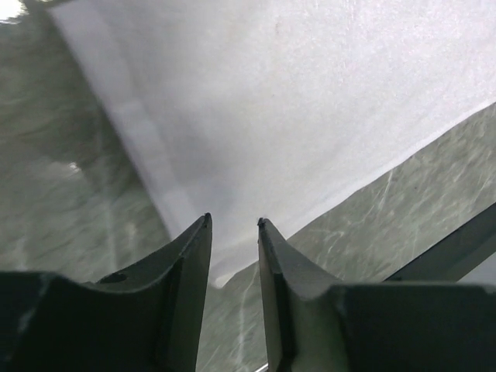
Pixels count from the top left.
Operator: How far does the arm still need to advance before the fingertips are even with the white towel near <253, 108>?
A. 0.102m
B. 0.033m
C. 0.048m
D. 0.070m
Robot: D
